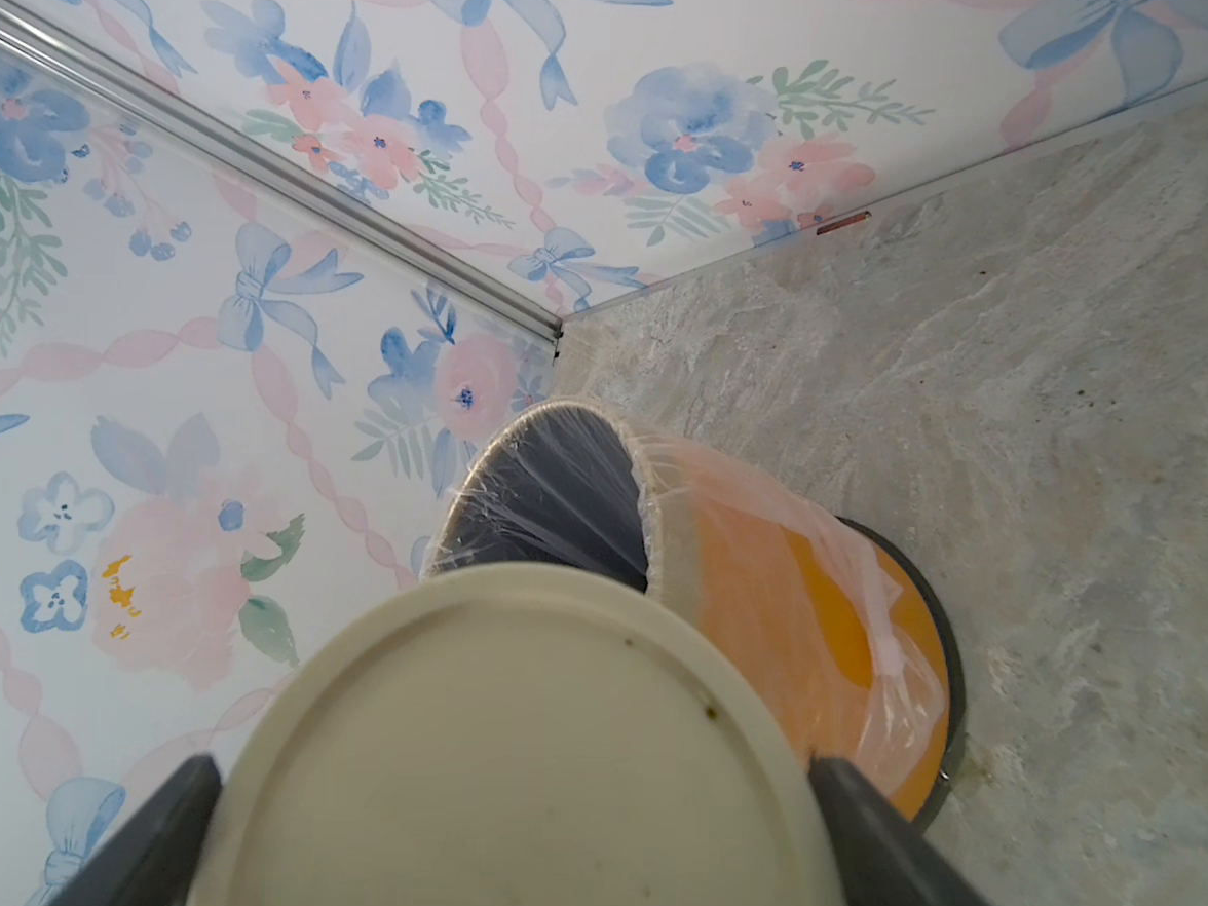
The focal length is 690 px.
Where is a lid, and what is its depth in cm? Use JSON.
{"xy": [621, 894], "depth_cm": 8.3}
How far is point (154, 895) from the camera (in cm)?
7.8
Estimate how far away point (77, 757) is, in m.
0.640
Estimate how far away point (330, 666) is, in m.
0.097
